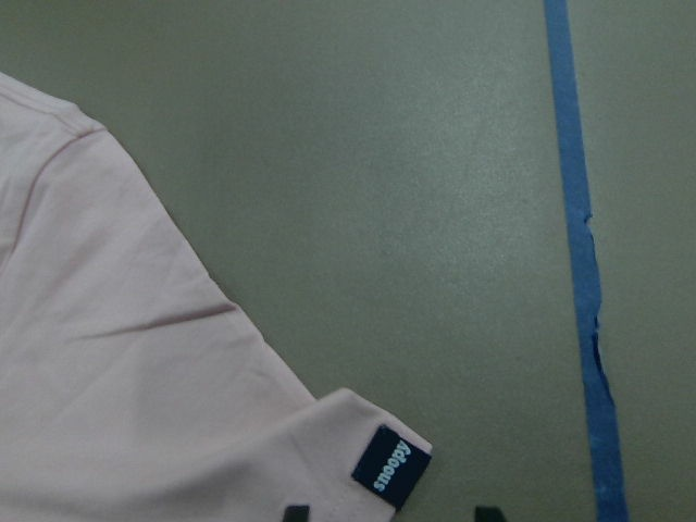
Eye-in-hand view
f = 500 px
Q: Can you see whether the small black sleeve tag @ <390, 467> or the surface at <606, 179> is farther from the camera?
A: the surface at <606, 179>
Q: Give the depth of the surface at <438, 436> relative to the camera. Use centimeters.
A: 17.6 cm
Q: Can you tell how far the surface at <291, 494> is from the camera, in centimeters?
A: 17.4 cm
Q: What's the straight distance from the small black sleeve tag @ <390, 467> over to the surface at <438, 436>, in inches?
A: 0.8 in
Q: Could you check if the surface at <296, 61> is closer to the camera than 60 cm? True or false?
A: true
